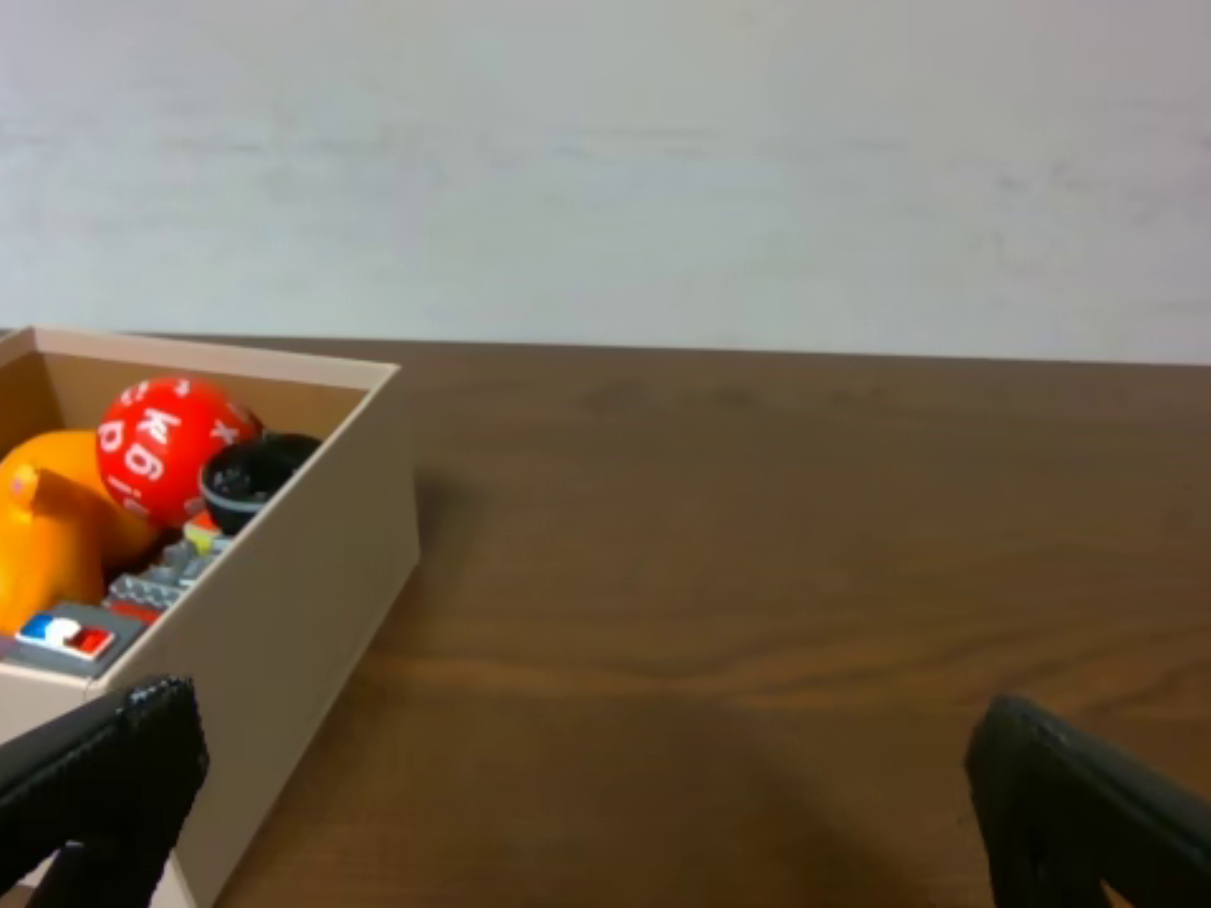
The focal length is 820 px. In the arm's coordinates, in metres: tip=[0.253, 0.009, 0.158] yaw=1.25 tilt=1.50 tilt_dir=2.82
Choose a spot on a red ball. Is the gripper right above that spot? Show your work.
Red ball: pixel (172, 419)
Going straight down, the gripper lands: below the picture
Offset right in the picture ~ -0.161 m
Offset up in the picture ~ 0.218 m
Picture right, in the arm's axes = (cos(yaw), sin(yaw)) = (cos(1.25), sin(1.25)) = (0.315, 0.949)
Picture up, in the arm's axes = (-sin(yaw), cos(yaw)) = (-0.949, 0.315)
Move = offset right * picture right + offset up * picture up = -0.161 * (0.315, 0.949) + 0.218 * (-0.949, 0.315) = (-0.258, -0.084) m
Target = tip + move = (0.253, 0.009) + (-0.258, -0.084) = (-0.005, -0.075) m
Distance to move = sqrt((-0.258)**2 + (-0.084)**2) = 0.271 m
Lined up (within 0.02 m)? 0.271 >= 0.02, so no
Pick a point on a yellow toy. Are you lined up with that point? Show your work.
Yellow toy: pixel (56, 530)
Going straight down, the gripper lands: below the picture
Offset right in the picture ~ -0.193 m
Offset up in the picture ~ 0.178 m
Picture right, in the arm's axes = (cos(yaw), sin(yaw)) = (cos(1.25), sin(1.25)) = (0.315, 0.949)
Picture up, in the arm's axes = (-sin(yaw), cos(yaw)) = (-0.949, 0.315)
Move = offset right * picture right + offset up * picture up = -0.193 * (0.315, 0.949) + 0.178 * (-0.949, 0.315) = (-0.230, -0.127) m
Target = tip + move = (0.253, 0.009) + (-0.230, -0.127) = (0.023, -0.118) m
Distance to move = sqrt((-0.230)**2 + (-0.127)**2) = 0.263 m
Lined up (within 0.02 m)? 0.263 >= 0.02, so no
